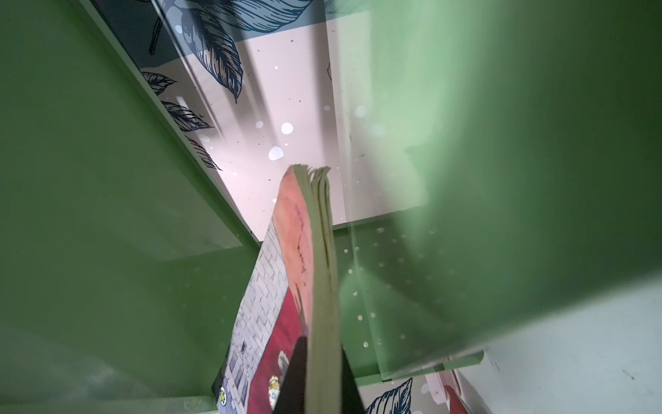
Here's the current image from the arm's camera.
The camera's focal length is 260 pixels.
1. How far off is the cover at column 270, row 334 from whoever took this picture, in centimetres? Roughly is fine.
Approximately 15 centimetres.
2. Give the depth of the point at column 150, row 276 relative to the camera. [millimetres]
Approximately 167 millimetres.
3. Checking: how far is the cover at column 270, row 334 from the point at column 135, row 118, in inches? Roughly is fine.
Approximately 6 inches.
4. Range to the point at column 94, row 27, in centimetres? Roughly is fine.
Approximately 14 centimetres.
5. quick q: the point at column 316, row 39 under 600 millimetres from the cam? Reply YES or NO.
YES.
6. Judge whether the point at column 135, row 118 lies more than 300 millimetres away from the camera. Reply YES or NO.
NO.
